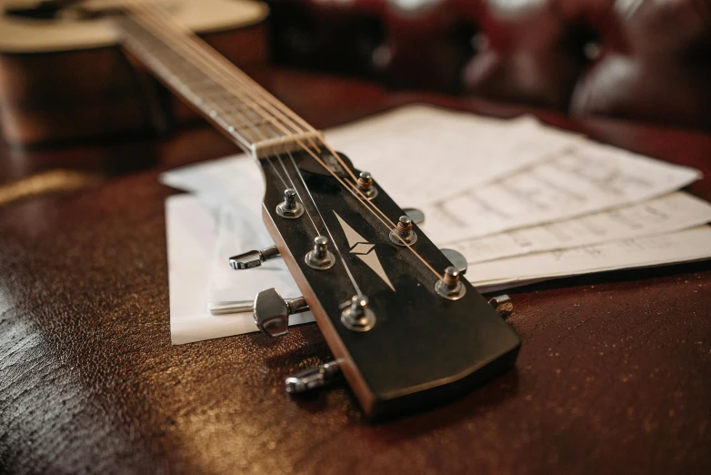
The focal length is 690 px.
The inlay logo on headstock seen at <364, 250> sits 353 millimetres from the camera.
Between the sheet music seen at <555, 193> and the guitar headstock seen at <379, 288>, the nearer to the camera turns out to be the guitar headstock.
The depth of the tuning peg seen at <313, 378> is 325 millimetres.
